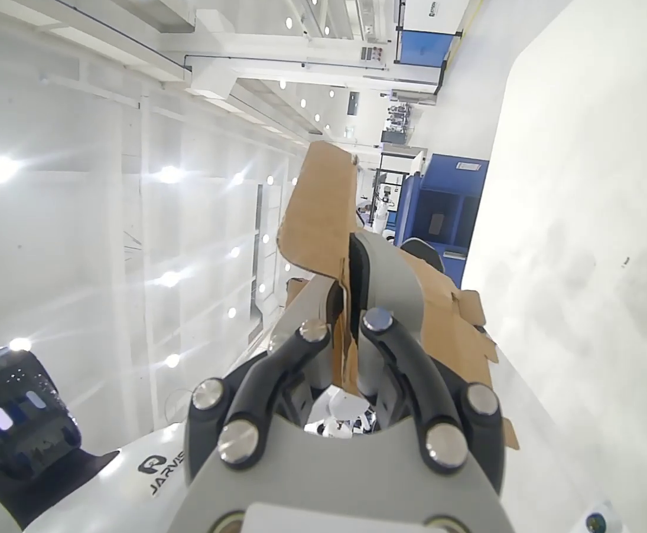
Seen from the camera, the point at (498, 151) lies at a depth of 65.4 cm.
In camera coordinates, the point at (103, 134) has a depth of 354.4 cm.
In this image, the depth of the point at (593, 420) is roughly 27.1 cm.
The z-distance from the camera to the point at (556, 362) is 34.4 cm.
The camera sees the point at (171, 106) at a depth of 434.8 cm.
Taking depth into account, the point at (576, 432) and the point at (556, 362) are 8.3 cm apart.
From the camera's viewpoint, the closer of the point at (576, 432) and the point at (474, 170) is the point at (576, 432).
